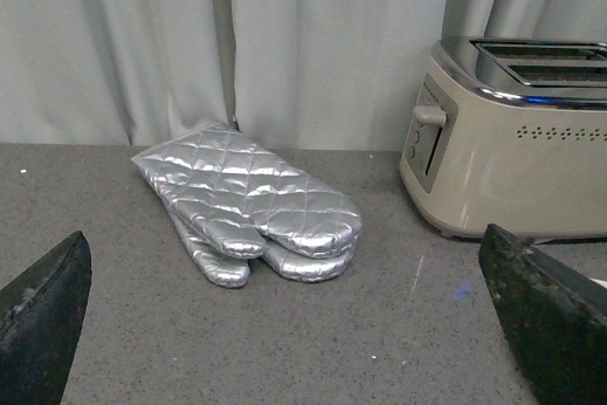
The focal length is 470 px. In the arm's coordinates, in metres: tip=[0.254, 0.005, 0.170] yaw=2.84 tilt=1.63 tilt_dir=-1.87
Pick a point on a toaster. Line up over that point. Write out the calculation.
Toaster: at (508, 149)
Spot straight below the gripper: below the picture
Error right in the picture ≈ 0.257 m
Error up in the picture ≈ 0.318 m
Picture right, in the arm's axes = (cos(yaw), sin(yaw)) = (cos(2.84), sin(2.84)) = (-0.955, 0.297)
Picture up, in the arm's axes = (-sin(yaw), cos(yaw)) = (-0.297, -0.955)
Move = error right * picture right + error up * picture up = 0.257 * (-0.955, 0.297) + 0.318 * (-0.297, -0.955) = (-0.340, -0.227) m
Target = tip + move = (0.254, 0.005) + (-0.340, -0.227) = (-0.086, -0.222) m
Distance to move = sqrt((-0.340)^2 + (-0.227)^2) = 0.409 m
Already lined up (within 0.02 m)? 0.409 >= 0.02, so no
